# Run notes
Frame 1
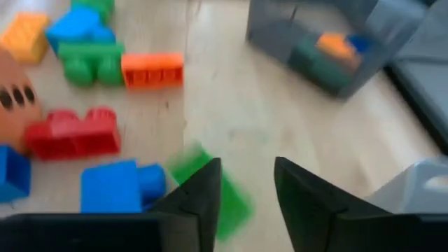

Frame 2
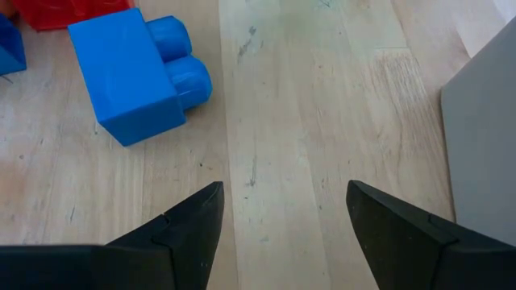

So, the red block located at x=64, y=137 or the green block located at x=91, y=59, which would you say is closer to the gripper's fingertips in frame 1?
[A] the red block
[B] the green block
A
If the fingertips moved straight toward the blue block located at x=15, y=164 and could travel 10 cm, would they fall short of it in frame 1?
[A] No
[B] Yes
B
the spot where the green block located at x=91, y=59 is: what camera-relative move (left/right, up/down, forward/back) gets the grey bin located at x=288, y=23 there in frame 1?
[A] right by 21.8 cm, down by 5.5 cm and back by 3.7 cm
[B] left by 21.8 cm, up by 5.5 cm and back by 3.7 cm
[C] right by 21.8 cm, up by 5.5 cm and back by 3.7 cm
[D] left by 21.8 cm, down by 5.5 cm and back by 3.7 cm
D
